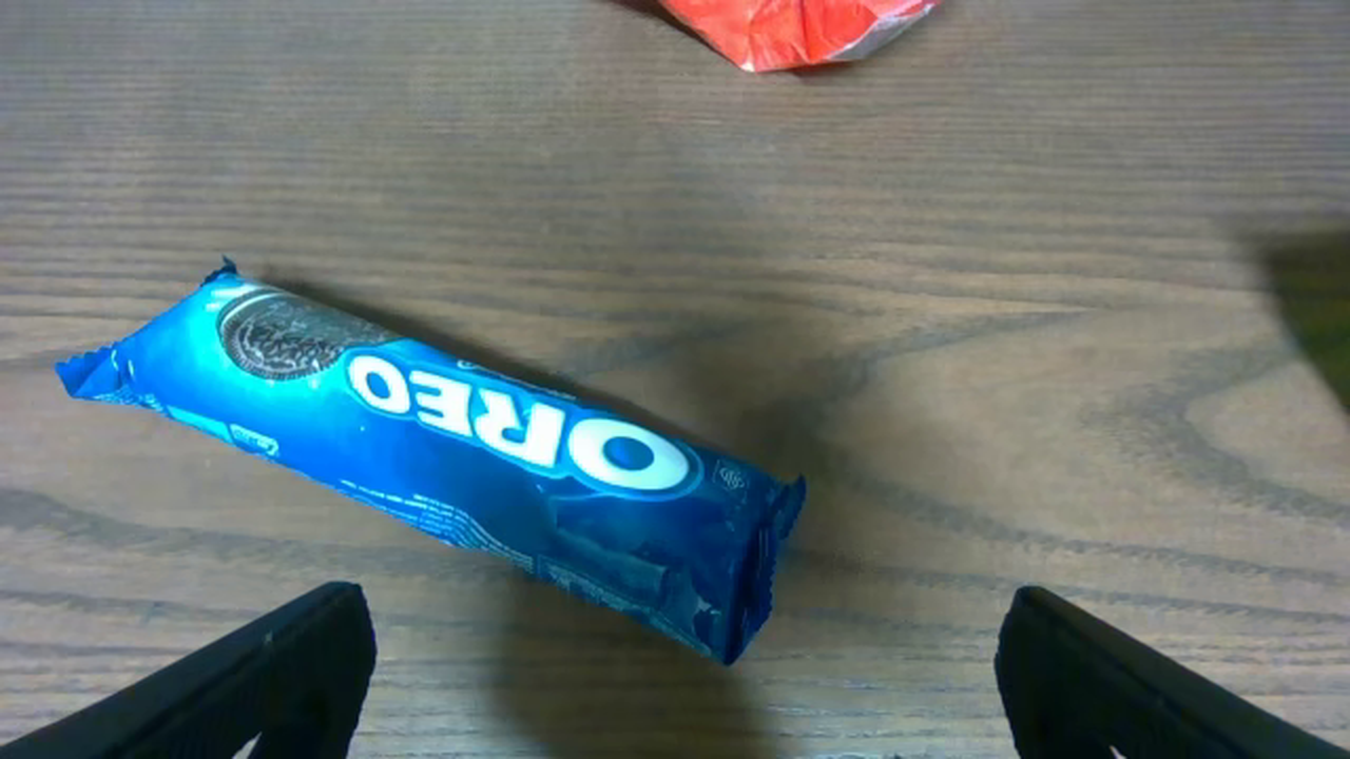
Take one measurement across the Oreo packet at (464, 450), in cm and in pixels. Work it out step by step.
Physical span ≈ 16.9 cm
Opposite edges: (153, 322), (771, 576)
Span in the image = √((771 - 153)² + (576 - 322)²) = 668 px
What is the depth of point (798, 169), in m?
0.235
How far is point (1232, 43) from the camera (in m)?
0.251
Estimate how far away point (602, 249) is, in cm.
22.6
